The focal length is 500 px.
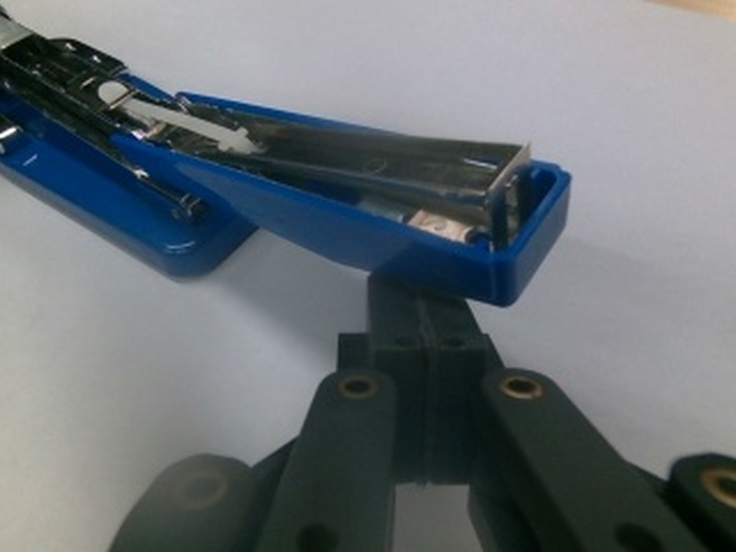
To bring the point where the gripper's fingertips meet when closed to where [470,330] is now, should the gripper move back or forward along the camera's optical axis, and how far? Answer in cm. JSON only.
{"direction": "back", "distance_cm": 3.3}

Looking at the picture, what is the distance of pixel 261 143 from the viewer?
103mm

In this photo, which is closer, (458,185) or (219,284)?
(458,185)

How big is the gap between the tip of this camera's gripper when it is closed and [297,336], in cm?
3.1

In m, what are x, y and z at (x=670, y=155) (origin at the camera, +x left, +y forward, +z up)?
(-0.097, 0.160, 0.039)

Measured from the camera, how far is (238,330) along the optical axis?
0.426ft

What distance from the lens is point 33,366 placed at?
127 millimetres

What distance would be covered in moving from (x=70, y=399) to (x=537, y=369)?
11.4cm

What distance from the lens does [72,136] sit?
15.2 cm

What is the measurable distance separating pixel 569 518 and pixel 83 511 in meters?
0.103

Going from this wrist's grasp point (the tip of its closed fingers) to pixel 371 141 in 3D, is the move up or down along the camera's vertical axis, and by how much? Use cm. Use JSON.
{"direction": "up", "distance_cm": 3.1}

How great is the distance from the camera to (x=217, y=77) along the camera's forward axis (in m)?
0.200

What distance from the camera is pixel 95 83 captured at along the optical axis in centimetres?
14.6

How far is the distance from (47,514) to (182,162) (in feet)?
0.274

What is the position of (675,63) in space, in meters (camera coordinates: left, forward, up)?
(-0.117, 0.190, 0.081)

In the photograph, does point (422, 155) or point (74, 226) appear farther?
point (74, 226)

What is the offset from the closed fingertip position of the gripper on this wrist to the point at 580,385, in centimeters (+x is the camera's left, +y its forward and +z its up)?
(-4.2, 0.4, -1.9)

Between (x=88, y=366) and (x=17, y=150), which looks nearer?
(x=88, y=366)

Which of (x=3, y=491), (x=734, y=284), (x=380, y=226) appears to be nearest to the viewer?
(x=380, y=226)

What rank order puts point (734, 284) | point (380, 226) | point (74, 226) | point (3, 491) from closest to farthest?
point (380, 226) < point (3, 491) < point (734, 284) < point (74, 226)

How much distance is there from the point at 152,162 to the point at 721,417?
0.489 ft

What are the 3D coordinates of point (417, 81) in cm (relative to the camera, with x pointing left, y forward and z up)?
(-1.9, 19.1, 7.4)

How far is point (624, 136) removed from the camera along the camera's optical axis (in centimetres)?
16.7

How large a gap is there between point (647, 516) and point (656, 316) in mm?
93

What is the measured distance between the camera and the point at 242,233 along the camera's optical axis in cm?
14.4

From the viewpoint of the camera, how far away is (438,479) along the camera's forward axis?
0.076 meters

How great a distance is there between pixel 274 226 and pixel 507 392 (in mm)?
57
